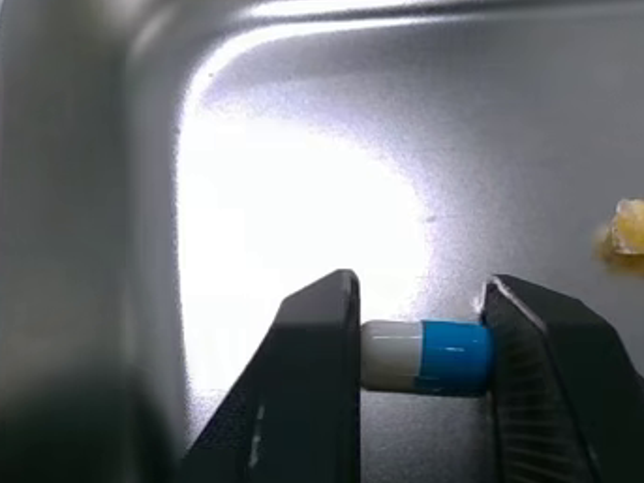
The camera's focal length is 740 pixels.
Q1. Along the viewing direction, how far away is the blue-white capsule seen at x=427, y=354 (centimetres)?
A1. The blue-white capsule seen at x=427, y=354 has a depth from the camera of 9.8 centimetres.

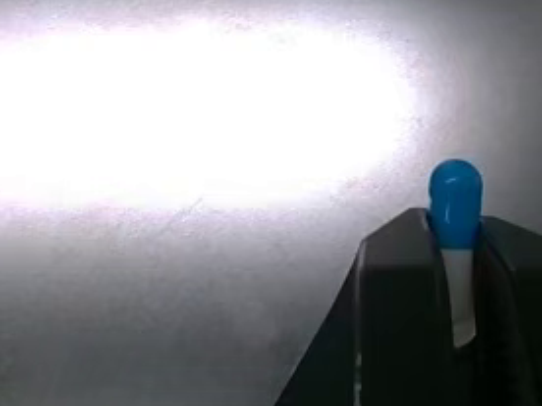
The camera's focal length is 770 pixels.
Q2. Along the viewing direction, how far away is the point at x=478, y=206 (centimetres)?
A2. The point at x=478, y=206 has a depth from the camera of 9.4 centimetres.

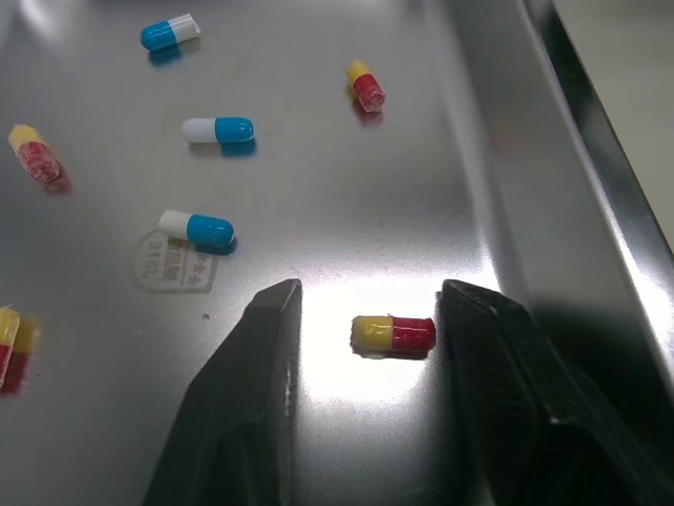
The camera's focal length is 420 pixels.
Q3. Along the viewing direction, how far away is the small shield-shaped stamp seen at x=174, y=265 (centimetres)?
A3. The small shield-shaped stamp seen at x=174, y=265 has a depth from the camera of 11.3 centimetres.

